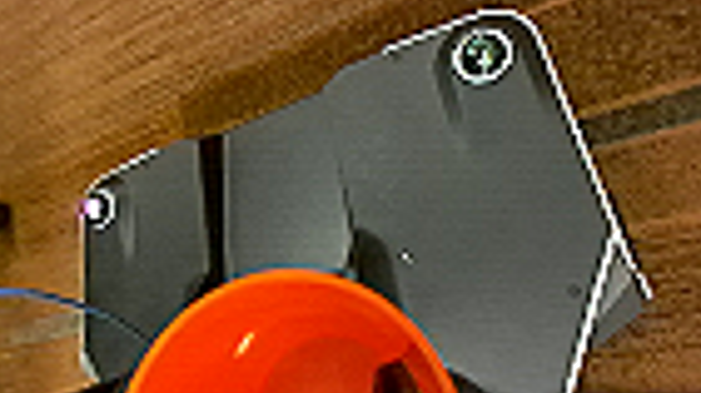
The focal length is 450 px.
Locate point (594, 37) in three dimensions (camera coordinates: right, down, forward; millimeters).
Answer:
(351, -230, 643)

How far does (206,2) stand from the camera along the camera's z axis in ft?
3.08

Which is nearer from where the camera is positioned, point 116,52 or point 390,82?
point 390,82

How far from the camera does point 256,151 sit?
0.58 meters

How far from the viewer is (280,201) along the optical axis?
1.791ft

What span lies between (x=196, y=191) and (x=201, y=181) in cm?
1.4

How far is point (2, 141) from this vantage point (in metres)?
1.19

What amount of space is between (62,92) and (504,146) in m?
1.13

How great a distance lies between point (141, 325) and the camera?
0.56 m

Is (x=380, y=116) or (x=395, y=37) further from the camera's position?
(x=395, y=37)

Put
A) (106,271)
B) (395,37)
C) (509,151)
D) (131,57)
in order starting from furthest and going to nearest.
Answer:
(131,57)
(395,37)
(106,271)
(509,151)

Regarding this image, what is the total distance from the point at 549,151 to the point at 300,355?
1.049ft

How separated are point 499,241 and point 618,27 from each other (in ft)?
1.44

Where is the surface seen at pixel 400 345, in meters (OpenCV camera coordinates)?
(0.014, 0.042, 0.127)

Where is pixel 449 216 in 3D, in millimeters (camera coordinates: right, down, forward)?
(94, 19, 425)

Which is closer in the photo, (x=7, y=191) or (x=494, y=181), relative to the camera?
(x=494, y=181)

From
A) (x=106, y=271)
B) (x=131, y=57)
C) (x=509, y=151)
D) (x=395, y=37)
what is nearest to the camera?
(x=509, y=151)

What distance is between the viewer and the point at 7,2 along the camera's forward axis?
1.24 m

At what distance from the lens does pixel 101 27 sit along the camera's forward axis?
1.07m

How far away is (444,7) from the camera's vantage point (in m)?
0.73

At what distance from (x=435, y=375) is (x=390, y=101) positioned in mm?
389

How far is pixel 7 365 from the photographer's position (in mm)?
1097

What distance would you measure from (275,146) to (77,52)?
0.84 metres
